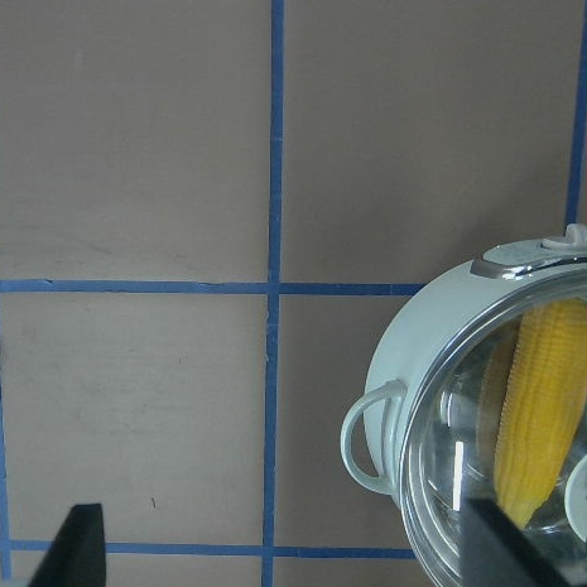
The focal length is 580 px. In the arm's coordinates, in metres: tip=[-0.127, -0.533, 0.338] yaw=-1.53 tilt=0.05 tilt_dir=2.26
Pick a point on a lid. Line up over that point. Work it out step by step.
Lid: pixel (527, 391)
Spot straight below the gripper: (262, 318)
Gap right in the image ≈ 0.185 m
Gap up in the image ≈ -0.039 m
Image right, in the arm's axes = (cos(yaw), sin(yaw)) = (cos(-1.53), sin(-1.53)) = (0.041, -0.999)
Image up, in the arm's axes = (-sin(yaw), cos(yaw)) = (0.999, 0.041)
Move = gap right × image right + gap up × image up = 0.185 × (0.041, -0.999) + (-0.039) × (0.999, 0.041) = (-0.031, -0.186) m
Goal = tip + move = (-0.127, -0.533) + (-0.031, -0.186) = (-0.158, -0.719) m
Length of the move = √((-0.031)² + (-0.186)²) = 0.189 m
Already lined up (within 0.02 m)? 0.189 ≥ 0.02, so no
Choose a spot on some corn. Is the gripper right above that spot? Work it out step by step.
Corn: pixel (558, 350)
Spot straight below the gripper: (262, 318)
Gap right in the image ≈ 0.200 m
Gap up in the image ≈ -0.007 m
Image right, in the arm's axes = (cos(yaw), sin(yaw)) = (cos(-1.53), sin(-1.53)) = (0.041, -0.999)
Image up, in the arm's axes = (-sin(yaw), cos(yaw)) = (0.999, 0.041)
Move = gap right × image right + gap up × image up = 0.200 × (0.041, -0.999) + (-0.007) × (0.999, 0.041) = (0.001, -0.200) m
Goal = tip + move = (-0.127, -0.533) + (0.001, -0.200) = (-0.126, -0.733) m
Length of the move = √(0.001² + (-0.200)²) = 0.200 m
Lined up (within 0.02 m)? 0.200 ≥ 0.02, so no
